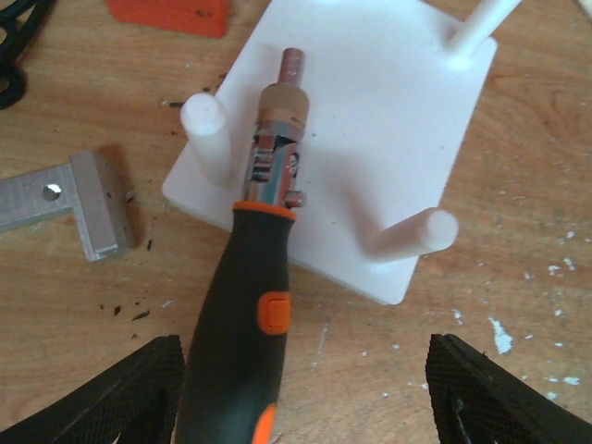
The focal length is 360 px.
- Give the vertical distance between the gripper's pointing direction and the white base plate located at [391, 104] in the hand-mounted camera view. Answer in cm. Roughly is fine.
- up by 5 cm
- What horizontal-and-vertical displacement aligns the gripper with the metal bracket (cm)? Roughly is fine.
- left by 9 cm / up by 2 cm
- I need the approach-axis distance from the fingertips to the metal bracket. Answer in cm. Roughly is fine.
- approximately 7 cm
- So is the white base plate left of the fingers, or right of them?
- right
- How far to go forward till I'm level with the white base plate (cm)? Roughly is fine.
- approximately 12 cm
